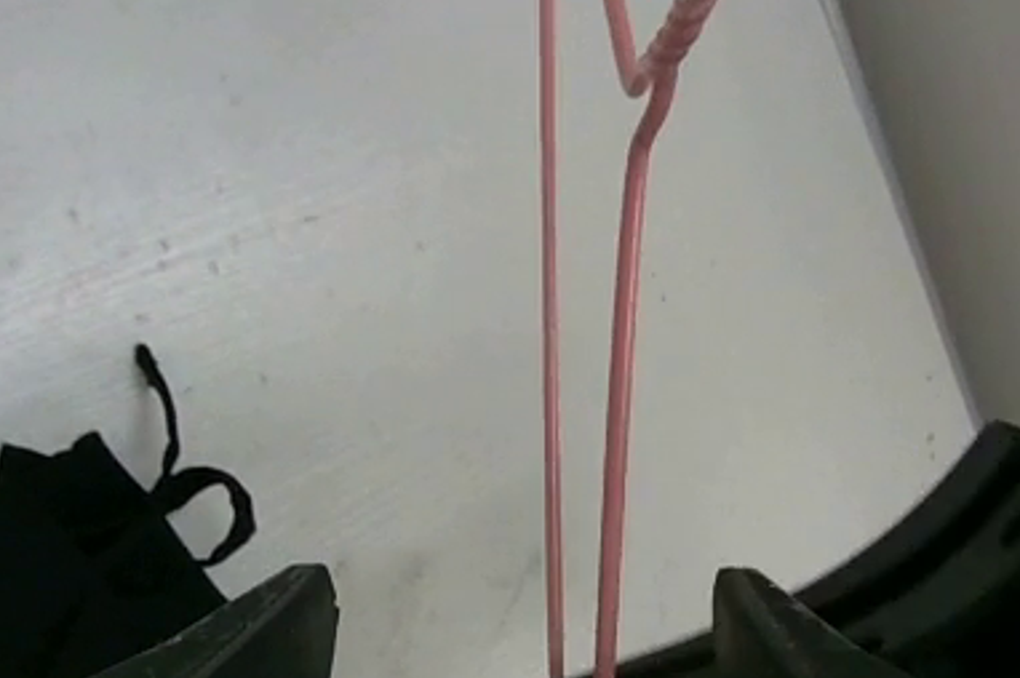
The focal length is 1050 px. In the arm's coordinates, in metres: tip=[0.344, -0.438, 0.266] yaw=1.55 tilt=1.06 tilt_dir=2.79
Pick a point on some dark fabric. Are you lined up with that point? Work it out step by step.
Dark fabric: at (52, 575)
Going straight down, the gripper lands at: (203, 575)
Error right in the image ≈ -0.047 m
Error up in the image ≈ 0.001 m
Image right, in the arm's axes = (cos(yaw), sin(yaw)) = (cos(1.55), sin(1.55)) = (0.021, 1.000)
Image up, in the arm's axes = (-sin(yaw), cos(yaw)) = (-1.000, 0.021)
Move = error right × image right + error up × image up = -0.047 × (0.021, 1.000) + 0.001 × (-1.000, 0.021) = (-0.002, -0.047) m
Goal = tip + move = (0.344, -0.438) + (-0.002, -0.047) = (0.342, -0.485) m
Length of the move = √((-0.002)² + (-0.047)²) = 0.047 m
Lined up (within 0.02 m)? 0.047 ≥ 0.02, so no
